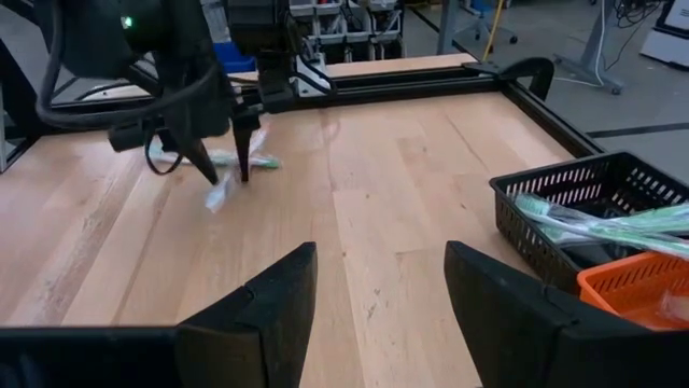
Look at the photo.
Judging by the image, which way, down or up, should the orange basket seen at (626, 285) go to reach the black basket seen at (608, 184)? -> Up
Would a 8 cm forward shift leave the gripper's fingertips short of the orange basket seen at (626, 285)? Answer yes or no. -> Yes
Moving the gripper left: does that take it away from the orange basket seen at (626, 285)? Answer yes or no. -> Yes
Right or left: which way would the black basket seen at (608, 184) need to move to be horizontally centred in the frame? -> Left
